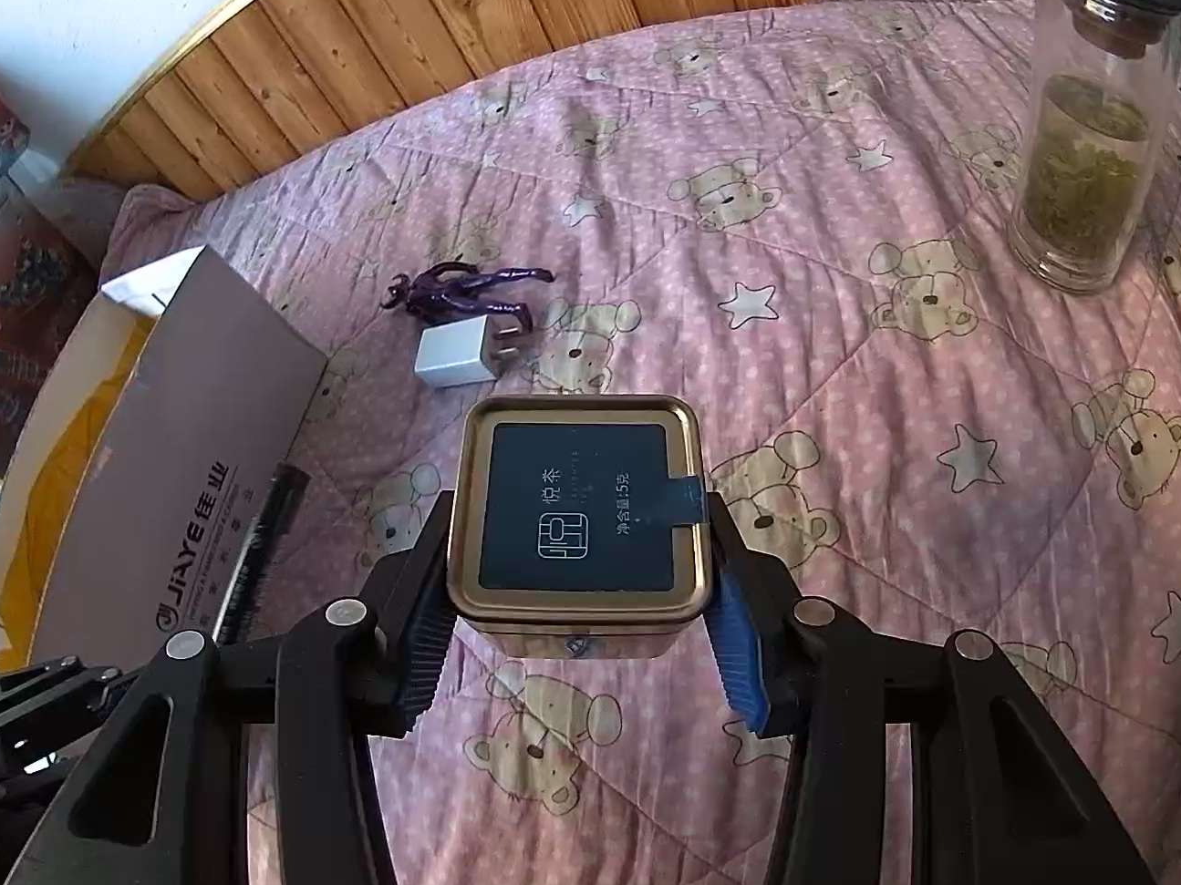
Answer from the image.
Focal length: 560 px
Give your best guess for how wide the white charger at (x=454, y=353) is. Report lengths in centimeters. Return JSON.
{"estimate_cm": 3.4}
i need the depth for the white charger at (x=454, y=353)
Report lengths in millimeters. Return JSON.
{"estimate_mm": 288}
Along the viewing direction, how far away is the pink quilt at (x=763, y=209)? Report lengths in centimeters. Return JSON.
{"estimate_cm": 29.2}
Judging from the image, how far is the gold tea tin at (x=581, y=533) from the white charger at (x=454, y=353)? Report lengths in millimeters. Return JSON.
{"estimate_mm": 203}
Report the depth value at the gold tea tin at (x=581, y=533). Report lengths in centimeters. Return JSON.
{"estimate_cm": 9.8}
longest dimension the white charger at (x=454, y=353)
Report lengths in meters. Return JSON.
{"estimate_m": 0.050}
